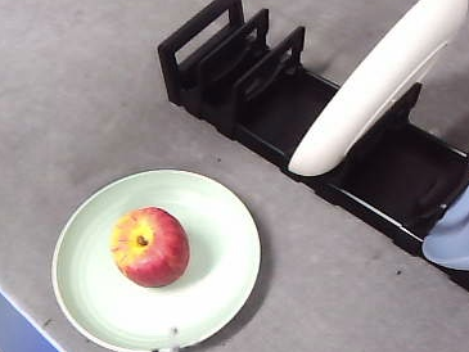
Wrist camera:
Would the centre of the photo get closer to the green plate located at (129, 319) if the green plate located at (129, 319) were nudged slightly rightward?
Answer:
yes
Pulling the apple toward the side edge of the photo it's farthest from: left or right?
Answer:
right
Where would you grab the green plate located at (129, 319), its left or right side, to pull it in toward the middle of the image?
Answer:
right
